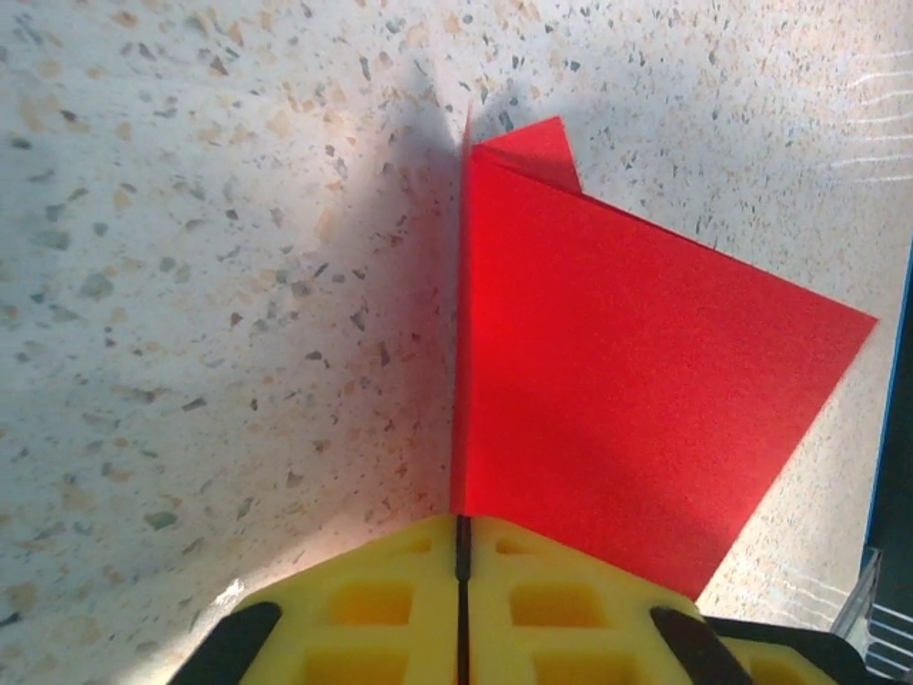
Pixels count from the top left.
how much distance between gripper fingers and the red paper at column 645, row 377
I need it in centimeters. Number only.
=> 4.6
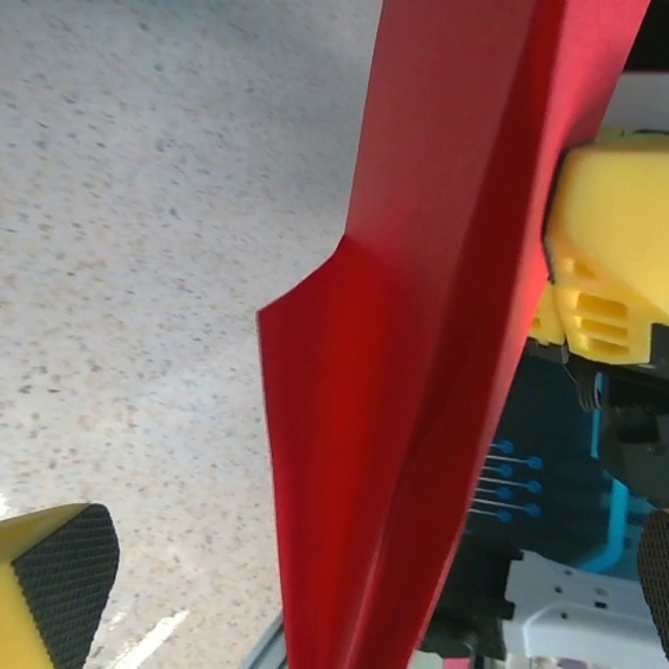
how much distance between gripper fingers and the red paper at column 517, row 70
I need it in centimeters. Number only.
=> 7.7
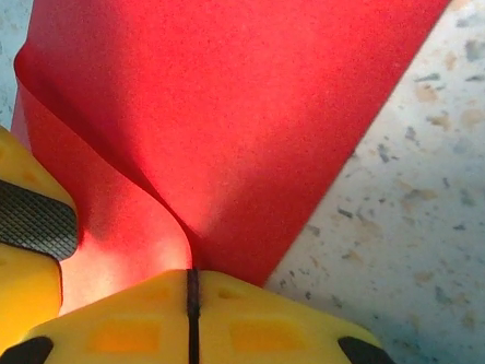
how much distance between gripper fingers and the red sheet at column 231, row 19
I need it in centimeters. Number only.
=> 5.8
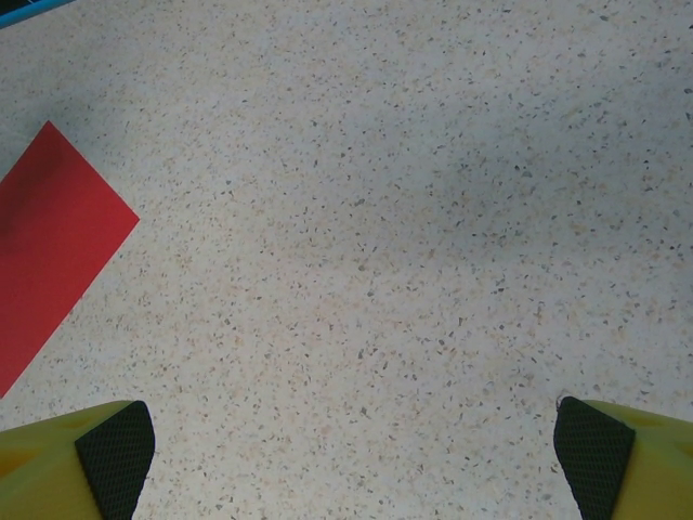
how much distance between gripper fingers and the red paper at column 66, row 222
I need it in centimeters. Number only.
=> 38.3
